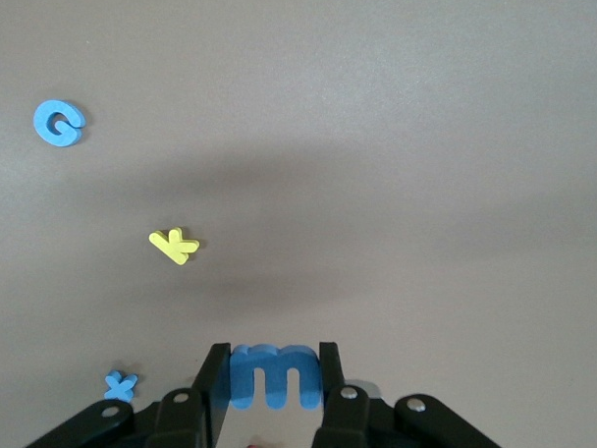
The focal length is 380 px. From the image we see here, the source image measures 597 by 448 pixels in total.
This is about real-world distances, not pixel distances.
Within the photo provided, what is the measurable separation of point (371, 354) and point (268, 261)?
0.386 ft

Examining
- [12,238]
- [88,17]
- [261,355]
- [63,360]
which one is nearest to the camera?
[261,355]

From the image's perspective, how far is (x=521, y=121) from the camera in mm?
271

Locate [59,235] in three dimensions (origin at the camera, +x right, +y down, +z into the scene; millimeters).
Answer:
(-185, 9, 292)

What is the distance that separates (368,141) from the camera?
0.275 m

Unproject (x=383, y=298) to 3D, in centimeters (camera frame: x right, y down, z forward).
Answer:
(6.8, 6.0, 30.5)

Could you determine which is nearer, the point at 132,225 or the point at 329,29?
the point at 329,29

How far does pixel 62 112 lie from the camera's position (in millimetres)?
264

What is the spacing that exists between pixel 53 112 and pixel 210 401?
0.796 feet

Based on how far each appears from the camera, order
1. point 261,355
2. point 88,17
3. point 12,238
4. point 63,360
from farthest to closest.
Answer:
point 63,360, point 12,238, point 88,17, point 261,355

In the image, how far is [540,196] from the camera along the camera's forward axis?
28.4 cm

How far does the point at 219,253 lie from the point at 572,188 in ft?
0.894

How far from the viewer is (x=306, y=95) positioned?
26.8 centimetres

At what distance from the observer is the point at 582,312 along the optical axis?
30.8 cm

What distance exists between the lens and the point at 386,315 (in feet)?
1.012

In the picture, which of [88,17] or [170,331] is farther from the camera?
[170,331]

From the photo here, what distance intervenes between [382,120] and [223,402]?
0.211 m

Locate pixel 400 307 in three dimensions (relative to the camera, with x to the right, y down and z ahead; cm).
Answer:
(8.2, 6.7, 30.7)

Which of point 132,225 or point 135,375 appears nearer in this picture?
point 132,225

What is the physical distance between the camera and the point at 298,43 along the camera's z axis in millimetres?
259

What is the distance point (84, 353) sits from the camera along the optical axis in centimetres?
31.7

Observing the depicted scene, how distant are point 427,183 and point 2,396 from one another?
0.399 meters

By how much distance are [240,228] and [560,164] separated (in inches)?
9.57
